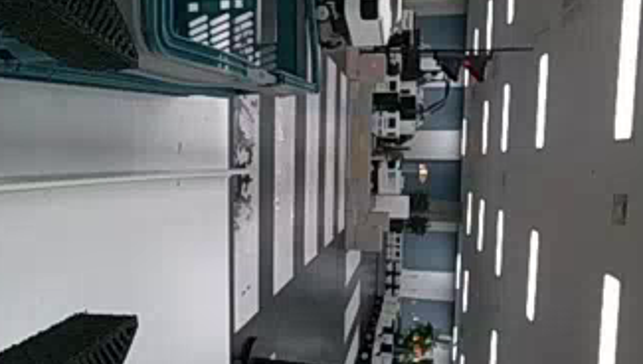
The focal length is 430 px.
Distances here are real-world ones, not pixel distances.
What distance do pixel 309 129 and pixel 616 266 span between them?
291.9 centimetres

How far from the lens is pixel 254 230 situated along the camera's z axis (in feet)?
9.209

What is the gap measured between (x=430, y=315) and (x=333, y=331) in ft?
28.185

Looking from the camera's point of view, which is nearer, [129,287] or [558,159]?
[129,287]

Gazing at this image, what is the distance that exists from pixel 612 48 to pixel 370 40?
2.177 metres

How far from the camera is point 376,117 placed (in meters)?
9.193

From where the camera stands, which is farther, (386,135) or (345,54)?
(386,135)

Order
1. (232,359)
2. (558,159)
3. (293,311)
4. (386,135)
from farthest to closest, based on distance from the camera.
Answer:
1. (386,135)
2. (558,159)
3. (293,311)
4. (232,359)

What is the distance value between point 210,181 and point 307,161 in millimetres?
3626

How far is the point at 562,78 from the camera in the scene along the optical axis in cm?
527.6

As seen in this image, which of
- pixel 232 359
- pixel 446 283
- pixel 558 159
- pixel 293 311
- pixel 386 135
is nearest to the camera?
pixel 232 359

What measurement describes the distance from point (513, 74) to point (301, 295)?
19.575 ft

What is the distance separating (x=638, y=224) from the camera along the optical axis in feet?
11.158

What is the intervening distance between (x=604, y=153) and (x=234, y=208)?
3.497 meters

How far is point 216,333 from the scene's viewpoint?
0.608 meters

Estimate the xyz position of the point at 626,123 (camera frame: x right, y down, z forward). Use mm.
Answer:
(2481, -474, 3633)

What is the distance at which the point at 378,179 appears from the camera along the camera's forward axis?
9475mm

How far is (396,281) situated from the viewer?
1401.1 centimetres

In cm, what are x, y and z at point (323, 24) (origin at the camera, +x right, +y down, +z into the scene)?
(1.4, -157.4, 433.4)

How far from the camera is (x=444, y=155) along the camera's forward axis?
529.13 inches

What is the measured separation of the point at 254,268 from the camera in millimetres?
2825

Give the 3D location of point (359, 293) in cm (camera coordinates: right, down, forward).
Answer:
(75.2, 227.8, 872.3)
